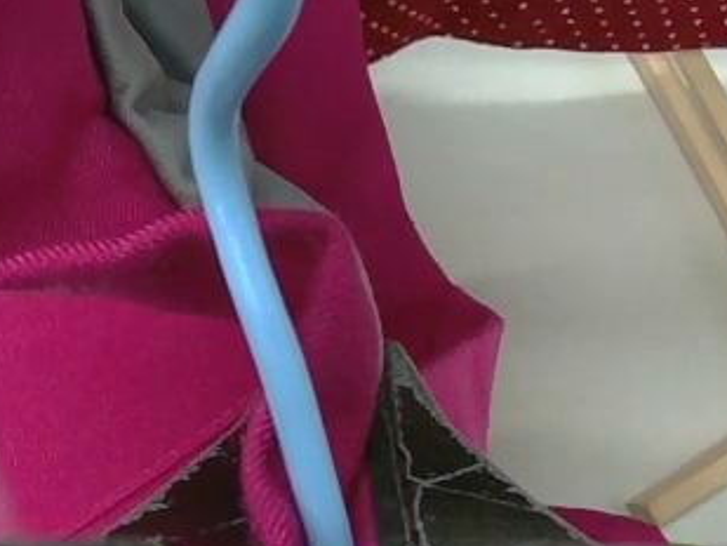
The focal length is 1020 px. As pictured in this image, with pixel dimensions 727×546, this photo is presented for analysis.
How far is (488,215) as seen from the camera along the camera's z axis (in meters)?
0.537

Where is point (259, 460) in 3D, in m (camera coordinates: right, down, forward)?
(-0.010, 0.017, 0.094)

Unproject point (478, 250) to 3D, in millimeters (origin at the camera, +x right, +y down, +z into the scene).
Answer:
(60, -12, 533)

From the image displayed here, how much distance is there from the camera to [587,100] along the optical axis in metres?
0.565

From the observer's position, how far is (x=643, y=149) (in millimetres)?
568

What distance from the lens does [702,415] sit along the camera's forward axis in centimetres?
54.5

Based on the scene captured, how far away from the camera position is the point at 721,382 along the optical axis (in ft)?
1.811

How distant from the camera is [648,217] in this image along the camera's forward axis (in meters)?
0.560

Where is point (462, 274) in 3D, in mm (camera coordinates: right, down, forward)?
(51, 0, 527)

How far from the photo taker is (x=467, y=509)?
0.086 metres

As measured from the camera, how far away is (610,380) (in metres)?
0.537

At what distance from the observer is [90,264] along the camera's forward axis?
9.7 cm
